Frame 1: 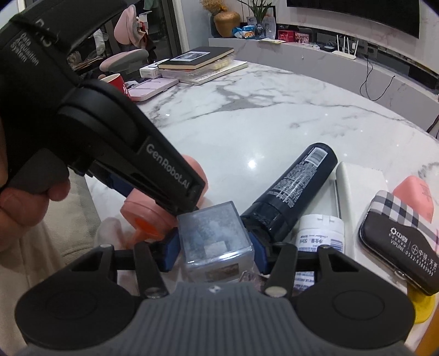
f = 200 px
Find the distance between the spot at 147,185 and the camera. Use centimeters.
Close to 9.6 cm.

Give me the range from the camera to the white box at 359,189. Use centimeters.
Somewhere near 16.6 cm.

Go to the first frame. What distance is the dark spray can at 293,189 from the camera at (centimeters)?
Maybe 17.7 cm.

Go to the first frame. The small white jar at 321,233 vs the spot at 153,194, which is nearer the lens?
The spot at 153,194 is the nearer one.

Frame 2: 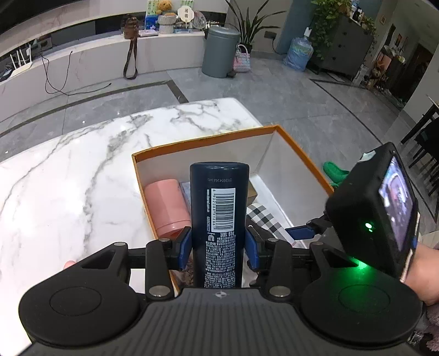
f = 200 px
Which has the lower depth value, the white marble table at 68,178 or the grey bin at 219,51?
The white marble table is in front.

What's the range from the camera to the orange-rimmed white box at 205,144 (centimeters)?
About 25.7 cm from the camera.

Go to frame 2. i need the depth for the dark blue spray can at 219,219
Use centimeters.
Close to 11.3 cm.

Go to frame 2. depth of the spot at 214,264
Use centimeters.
It's about 11.8 cm away.

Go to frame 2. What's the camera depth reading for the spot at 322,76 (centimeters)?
About 221.6 cm from the camera.

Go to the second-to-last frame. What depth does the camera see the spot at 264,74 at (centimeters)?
50.7 cm from the camera.

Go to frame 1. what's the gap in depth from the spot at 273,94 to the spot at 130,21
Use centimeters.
Depth difference is 84.1 cm.

